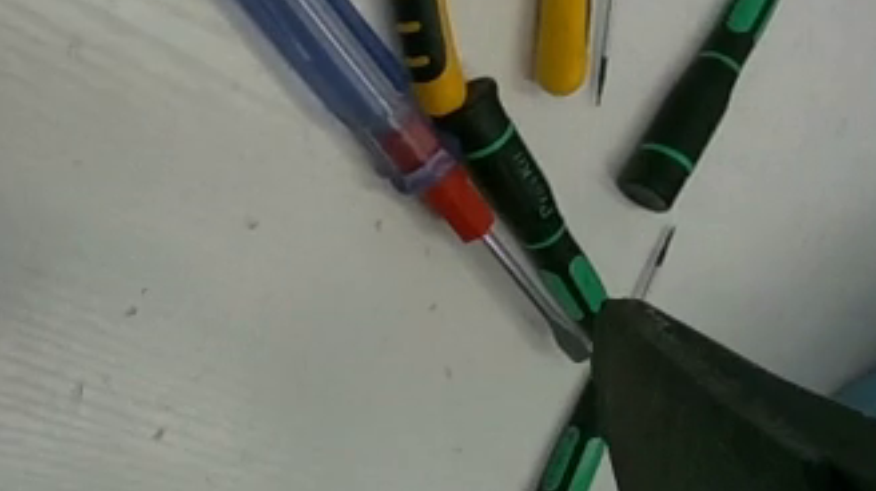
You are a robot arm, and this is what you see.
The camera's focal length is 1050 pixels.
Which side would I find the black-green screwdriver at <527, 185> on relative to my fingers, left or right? Right
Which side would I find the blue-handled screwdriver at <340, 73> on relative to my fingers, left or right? Right
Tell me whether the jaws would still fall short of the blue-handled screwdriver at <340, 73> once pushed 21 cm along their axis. No
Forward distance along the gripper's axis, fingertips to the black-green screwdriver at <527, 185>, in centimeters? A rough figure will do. 10 cm
